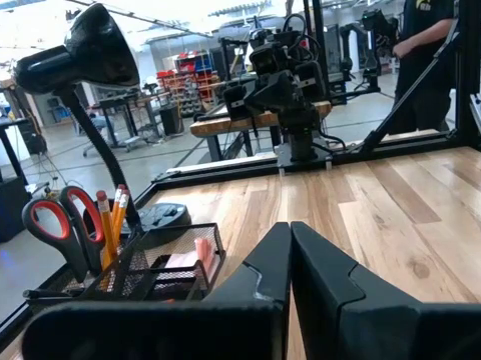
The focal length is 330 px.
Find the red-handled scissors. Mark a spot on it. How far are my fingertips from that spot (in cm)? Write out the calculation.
Where the fingertips would meet: at (295, 239), depth ~ 11.0 cm
Red-handled scissors: at (79, 246), depth ~ 31.2 cm
Forward = object depth - fingertip depth = 31.2 - 11.0 = 20.2 cm
Right of the fingertips ~ -19.0 cm
Down from the fingertips ~ 4.3 cm
Straight-line distance = sqrt(forward**2 + right**2 + down**2) = sqrt(20.2**2 + (-19.0)**2 + 4.3**2) = 28.1 cm
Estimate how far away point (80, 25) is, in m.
0.466
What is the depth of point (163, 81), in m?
4.827
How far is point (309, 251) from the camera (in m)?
0.082
